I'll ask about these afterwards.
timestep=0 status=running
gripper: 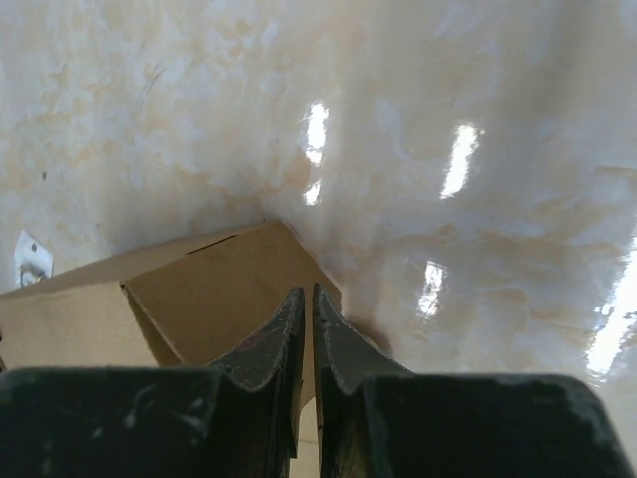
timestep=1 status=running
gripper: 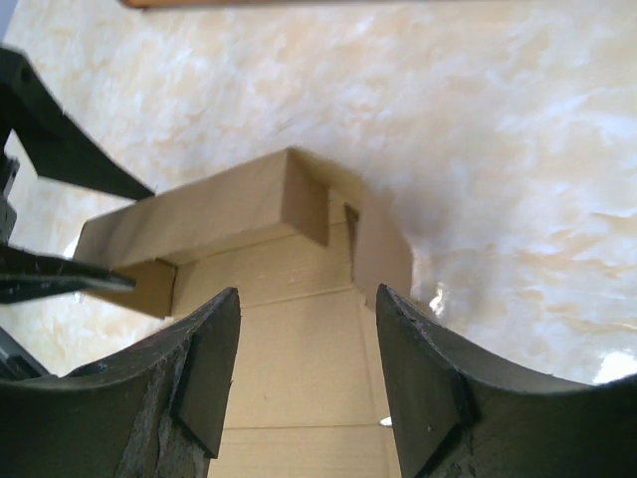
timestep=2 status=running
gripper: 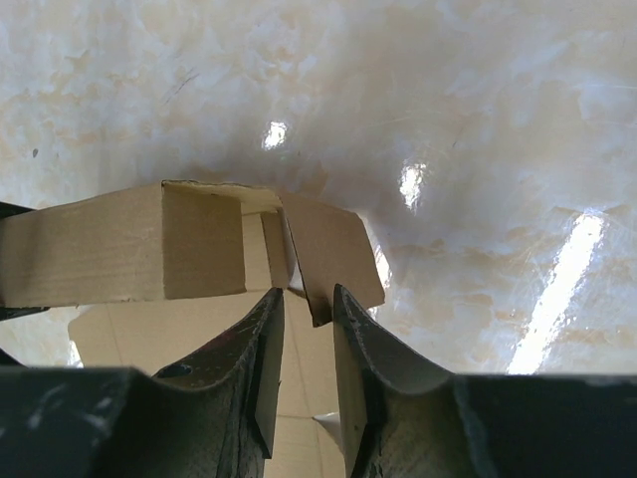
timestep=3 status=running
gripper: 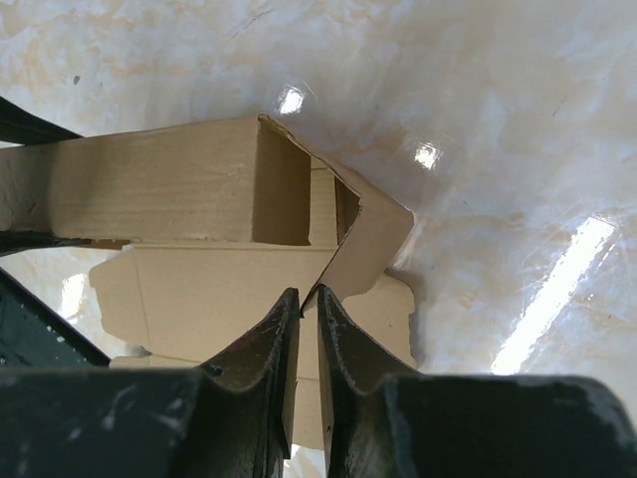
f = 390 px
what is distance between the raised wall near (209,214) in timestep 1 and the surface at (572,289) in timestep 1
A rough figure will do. Around 21 centimetres, point to point.
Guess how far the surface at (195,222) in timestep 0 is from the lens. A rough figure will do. Around 25 centimetres.
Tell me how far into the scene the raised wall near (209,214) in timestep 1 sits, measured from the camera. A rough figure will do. 22 centimetres or so.
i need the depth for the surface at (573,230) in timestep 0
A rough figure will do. About 14 centimetres.
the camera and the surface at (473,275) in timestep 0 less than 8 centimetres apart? No
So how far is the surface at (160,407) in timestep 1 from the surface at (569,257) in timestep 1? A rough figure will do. My estimate is 23 centimetres.
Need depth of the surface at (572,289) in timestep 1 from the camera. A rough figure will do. 22 centimetres from the camera.
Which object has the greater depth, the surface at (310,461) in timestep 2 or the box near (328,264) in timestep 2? It would be the surface at (310,461) in timestep 2.
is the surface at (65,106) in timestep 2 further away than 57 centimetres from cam No
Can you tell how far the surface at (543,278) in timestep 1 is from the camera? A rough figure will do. The camera is 23 centimetres from the surface at (543,278) in timestep 1.
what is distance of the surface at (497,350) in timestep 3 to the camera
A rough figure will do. It's roughly 21 centimetres from the lens.
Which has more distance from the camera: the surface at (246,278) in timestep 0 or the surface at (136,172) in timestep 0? I think the surface at (136,172) in timestep 0.
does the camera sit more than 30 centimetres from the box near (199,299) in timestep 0 No
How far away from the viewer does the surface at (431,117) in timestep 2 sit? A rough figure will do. I'd say 20 centimetres.
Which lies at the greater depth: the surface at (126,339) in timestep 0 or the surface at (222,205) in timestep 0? Probably the surface at (222,205) in timestep 0.
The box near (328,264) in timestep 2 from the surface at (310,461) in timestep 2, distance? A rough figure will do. 17 centimetres or so.
